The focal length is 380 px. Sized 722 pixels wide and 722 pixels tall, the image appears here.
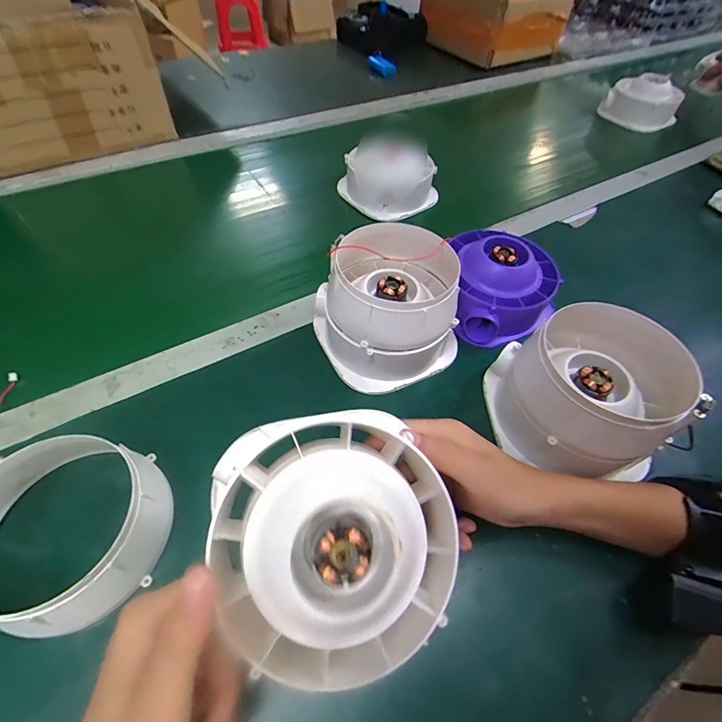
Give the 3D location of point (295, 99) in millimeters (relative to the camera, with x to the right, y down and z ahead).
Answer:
(-146, -586, 849)

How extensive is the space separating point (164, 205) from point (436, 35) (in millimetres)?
806

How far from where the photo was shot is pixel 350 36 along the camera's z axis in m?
0.940

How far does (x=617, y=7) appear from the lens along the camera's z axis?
1.111m

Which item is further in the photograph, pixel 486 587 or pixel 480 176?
pixel 480 176

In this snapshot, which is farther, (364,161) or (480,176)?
(480,176)

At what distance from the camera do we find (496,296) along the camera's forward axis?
395 mm

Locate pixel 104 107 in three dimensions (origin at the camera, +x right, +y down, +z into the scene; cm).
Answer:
(-37.8, -37.4, 55.9)

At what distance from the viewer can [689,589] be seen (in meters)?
0.247

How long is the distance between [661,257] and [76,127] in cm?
84.9

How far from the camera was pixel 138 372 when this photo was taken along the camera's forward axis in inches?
14.73

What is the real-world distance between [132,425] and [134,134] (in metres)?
0.517

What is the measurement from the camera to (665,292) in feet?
1.585

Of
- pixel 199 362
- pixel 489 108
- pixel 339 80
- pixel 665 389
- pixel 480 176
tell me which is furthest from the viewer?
pixel 480 176

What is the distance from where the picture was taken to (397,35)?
938mm

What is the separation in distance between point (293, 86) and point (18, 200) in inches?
23.19

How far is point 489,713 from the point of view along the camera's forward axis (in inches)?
9.46

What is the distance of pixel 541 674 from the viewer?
0.252m

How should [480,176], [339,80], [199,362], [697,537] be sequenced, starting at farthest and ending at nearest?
1. [480,176]
2. [339,80]
3. [199,362]
4. [697,537]

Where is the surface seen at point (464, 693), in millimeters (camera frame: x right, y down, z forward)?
(67, 215, 245)

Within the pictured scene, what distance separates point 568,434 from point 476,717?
195 millimetres

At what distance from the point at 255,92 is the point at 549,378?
902 millimetres

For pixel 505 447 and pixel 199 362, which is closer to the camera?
pixel 505 447
